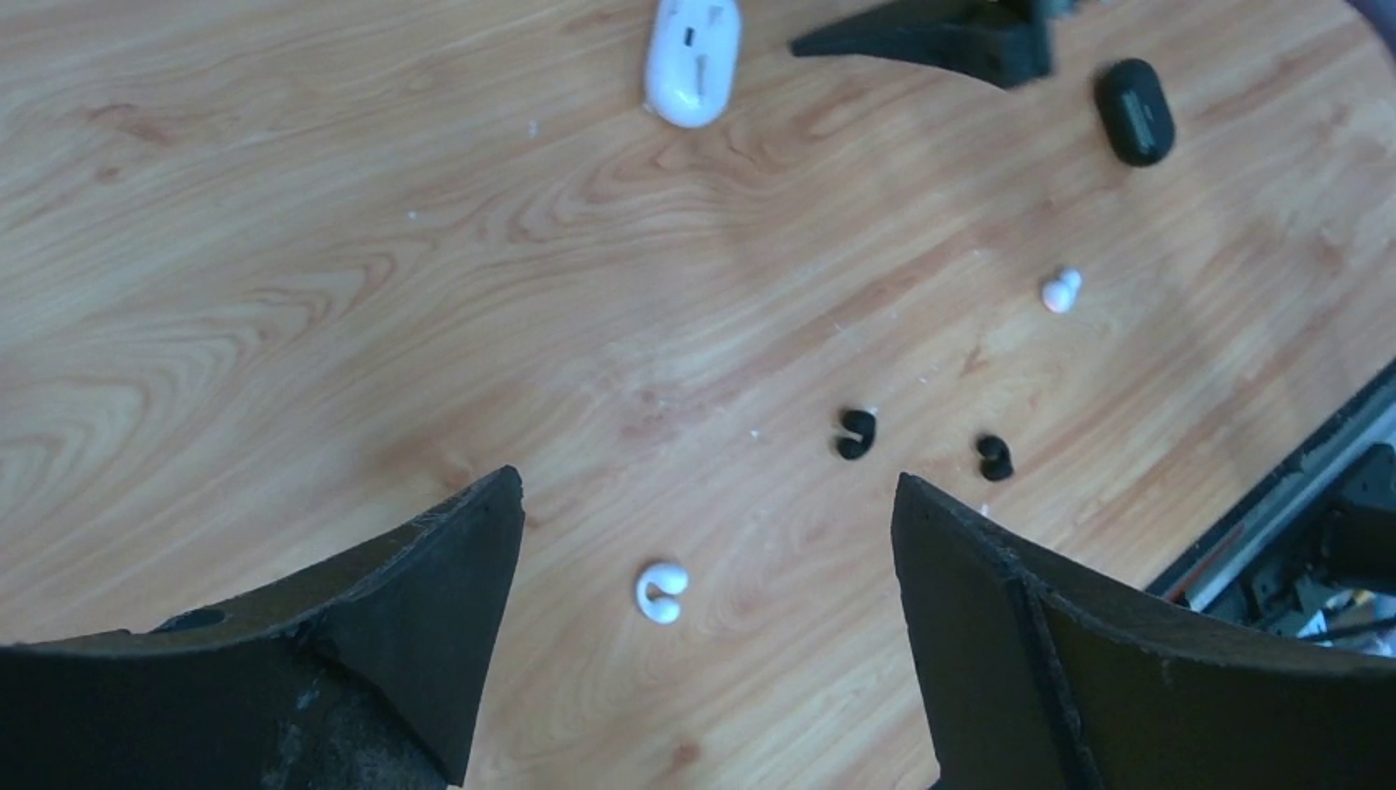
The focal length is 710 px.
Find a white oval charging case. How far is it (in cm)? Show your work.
Pixel: (695, 41)
Endpoints: (649, 54), (734, 68)
Apparent size = sqrt((734 - 649)^2 + (68 - 54)^2) = 86 px
Actual size: about 3.9 cm
Depth = focal length * actual size / apparent size = 710 * 3.9 / 86 = 32.2 cm
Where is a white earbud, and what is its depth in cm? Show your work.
Pixel: (665, 576)
Endpoints: (661, 563), (661, 622)
Apparent size = 622 - 563 = 59 px
Actual size: about 2.8 cm
Depth = focal length * actual size / apparent size = 710 * 2.8 / 59 = 33.7 cm
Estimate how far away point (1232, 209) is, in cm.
49.7
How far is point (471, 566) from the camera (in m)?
0.116
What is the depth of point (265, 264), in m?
0.275
